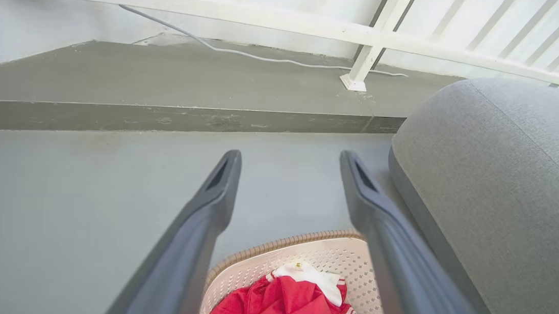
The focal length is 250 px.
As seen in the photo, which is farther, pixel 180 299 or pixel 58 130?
pixel 58 130

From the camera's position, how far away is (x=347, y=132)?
0.74 metres

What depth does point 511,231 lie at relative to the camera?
360 millimetres

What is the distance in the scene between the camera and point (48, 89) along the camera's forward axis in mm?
474

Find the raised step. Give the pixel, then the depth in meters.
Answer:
(160, 116), 0.542 meters

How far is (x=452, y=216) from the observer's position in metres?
0.45

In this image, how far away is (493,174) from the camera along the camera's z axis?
383 mm

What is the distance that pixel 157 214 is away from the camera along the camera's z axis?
0.46 metres

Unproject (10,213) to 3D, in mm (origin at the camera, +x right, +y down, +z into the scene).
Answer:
(-441, 94, 391)

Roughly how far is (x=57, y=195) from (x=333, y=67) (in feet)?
2.63

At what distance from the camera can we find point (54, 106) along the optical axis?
18.29 inches

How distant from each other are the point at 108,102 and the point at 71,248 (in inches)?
10.90

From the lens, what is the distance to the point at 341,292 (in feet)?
1.41

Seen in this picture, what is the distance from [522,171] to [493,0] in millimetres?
692

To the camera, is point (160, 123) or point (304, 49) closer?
point (160, 123)

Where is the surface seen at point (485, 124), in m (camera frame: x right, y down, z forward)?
(0.346, -0.054, 0.403)

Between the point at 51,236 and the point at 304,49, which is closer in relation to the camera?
the point at 51,236

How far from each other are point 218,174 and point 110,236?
1.402ft
